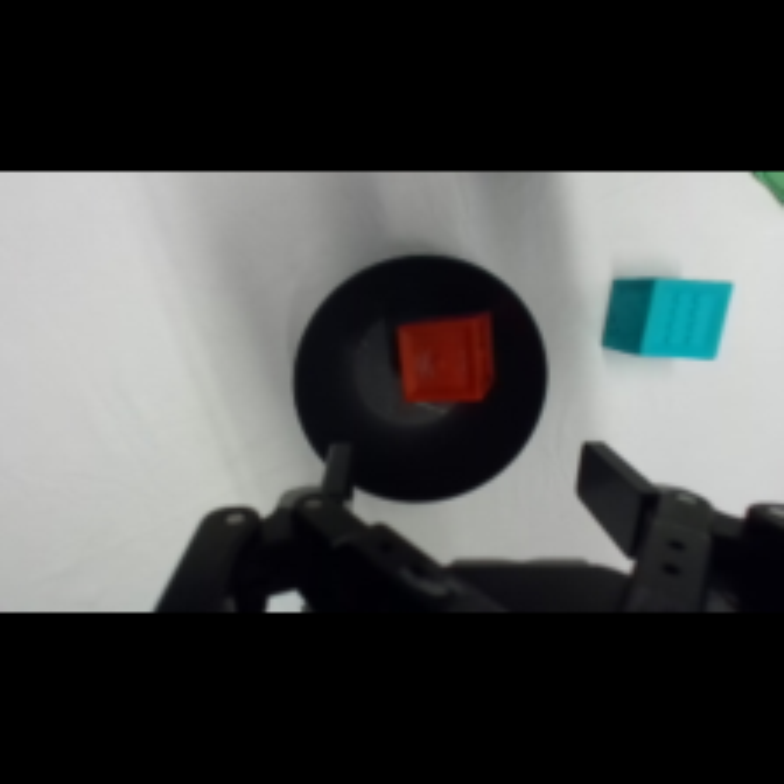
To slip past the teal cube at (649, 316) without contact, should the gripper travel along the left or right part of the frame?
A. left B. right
A.
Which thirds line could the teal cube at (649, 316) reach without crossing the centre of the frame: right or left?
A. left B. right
B.
